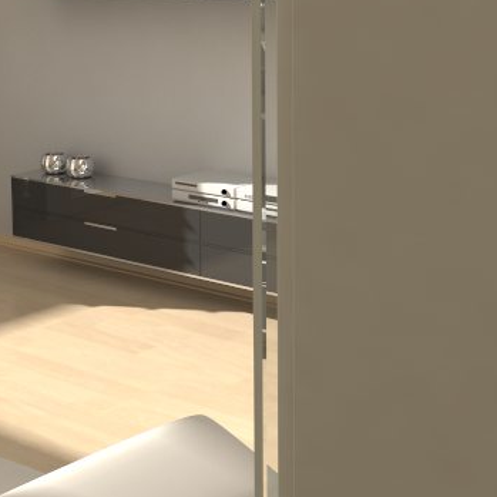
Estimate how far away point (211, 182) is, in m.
5.44
